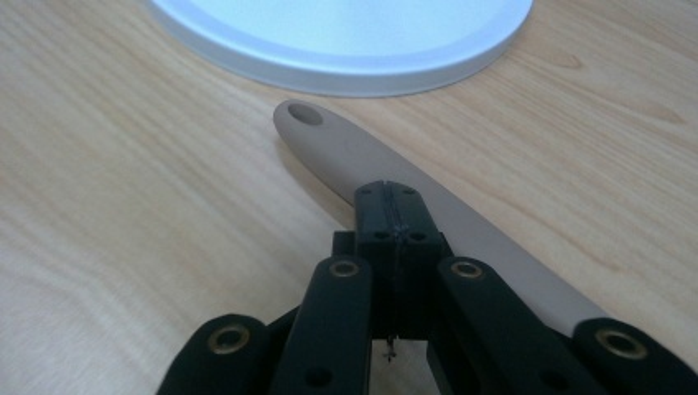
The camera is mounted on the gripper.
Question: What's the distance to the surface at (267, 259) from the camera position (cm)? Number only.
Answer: 11.2

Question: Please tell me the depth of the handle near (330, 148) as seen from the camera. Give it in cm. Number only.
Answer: 10.3

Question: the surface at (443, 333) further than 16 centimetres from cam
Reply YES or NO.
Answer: NO

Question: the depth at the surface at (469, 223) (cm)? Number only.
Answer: 9.7

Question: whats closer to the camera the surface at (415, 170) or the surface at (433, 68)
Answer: surface at (415, 170)

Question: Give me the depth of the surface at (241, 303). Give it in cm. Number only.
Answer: 10.5

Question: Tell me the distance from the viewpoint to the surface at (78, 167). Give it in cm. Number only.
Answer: 11.9

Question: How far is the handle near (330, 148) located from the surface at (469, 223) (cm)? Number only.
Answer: 4.4

